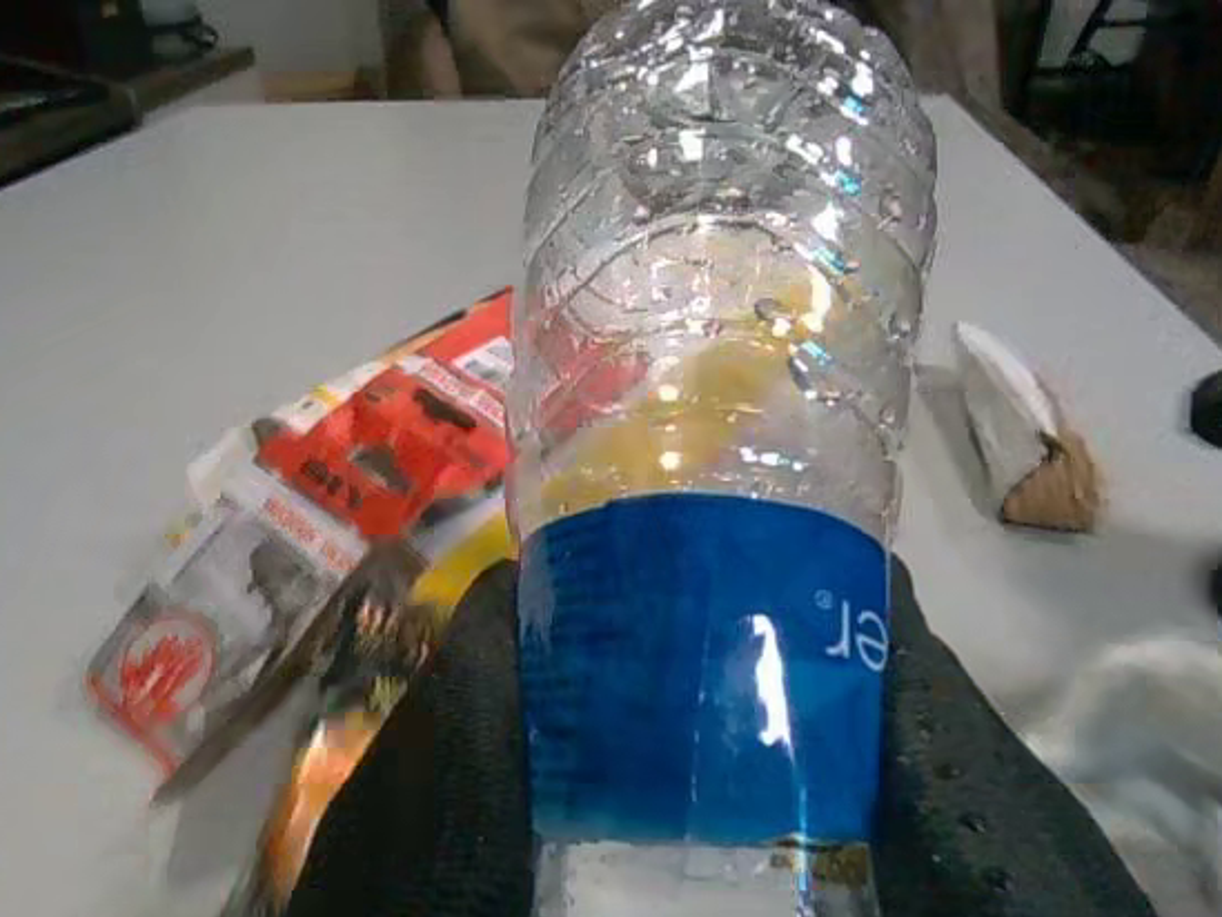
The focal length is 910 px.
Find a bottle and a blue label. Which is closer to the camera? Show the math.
Bottle: at (733, 188), depth ~ 8.9 cm
Blue label: at (706, 633), depth ~ 6.4 cm
Compare the depths: 6.4 < 8.9
Closer: blue label
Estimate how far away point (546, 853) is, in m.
0.07
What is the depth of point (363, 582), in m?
0.18
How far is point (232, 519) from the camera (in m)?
0.22
